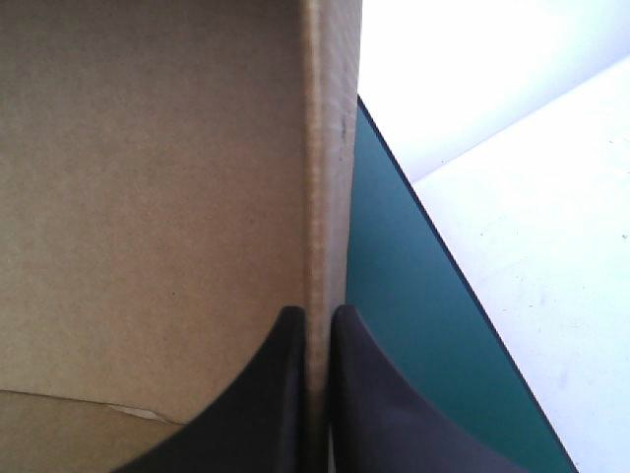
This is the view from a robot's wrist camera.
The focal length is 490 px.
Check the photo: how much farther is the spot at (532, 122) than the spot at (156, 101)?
The spot at (532, 122) sits 9.6 cm further back.
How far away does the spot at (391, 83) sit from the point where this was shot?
29.5 cm from the camera.
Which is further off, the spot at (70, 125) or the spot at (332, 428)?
That would be the spot at (70, 125).
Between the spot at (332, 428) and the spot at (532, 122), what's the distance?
23.6 cm
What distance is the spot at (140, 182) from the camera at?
About 19.3 cm.
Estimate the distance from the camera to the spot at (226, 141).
Somewhere near 18.4 cm.
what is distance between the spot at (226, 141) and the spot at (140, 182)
roughly 4.0 cm
